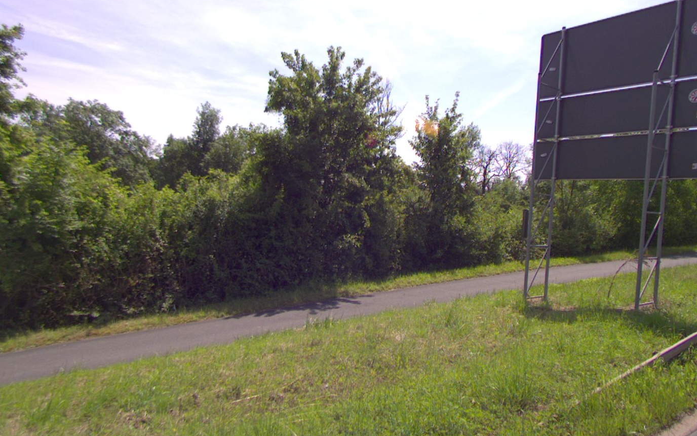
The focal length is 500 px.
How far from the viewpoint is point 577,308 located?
8311 mm

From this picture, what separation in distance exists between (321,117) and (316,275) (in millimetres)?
3999

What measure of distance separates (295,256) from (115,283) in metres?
4.35

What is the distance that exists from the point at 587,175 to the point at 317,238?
343 inches

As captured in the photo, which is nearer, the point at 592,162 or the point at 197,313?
the point at 592,162

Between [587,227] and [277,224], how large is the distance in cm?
1471

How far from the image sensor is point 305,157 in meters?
13.4

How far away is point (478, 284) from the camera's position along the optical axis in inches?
537

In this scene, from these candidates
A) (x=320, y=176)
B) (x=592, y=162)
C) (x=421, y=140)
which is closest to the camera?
(x=592, y=162)

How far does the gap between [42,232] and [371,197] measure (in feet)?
31.2

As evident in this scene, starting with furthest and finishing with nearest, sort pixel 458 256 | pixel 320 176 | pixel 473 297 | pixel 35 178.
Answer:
pixel 458 256 > pixel 320 176 > pixel 35 178 > pixel 473 297

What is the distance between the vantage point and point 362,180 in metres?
15.0

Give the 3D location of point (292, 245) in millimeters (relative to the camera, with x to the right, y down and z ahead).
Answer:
(-1461, 680, 13153)

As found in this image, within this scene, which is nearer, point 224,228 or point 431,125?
point 224,228

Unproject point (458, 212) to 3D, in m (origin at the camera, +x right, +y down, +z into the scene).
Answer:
(3.82, -0.19, 17.49)

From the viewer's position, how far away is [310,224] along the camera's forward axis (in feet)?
44.4

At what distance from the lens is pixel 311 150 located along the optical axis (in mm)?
13658

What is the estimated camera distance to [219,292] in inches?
472

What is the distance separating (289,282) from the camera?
12.8m

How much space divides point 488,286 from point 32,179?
1093 centimetres

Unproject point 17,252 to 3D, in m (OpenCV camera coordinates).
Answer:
(-6.76, 0.67, 10.31)

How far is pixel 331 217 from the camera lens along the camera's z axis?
45.4ft

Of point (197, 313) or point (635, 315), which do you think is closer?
point (635, 315)
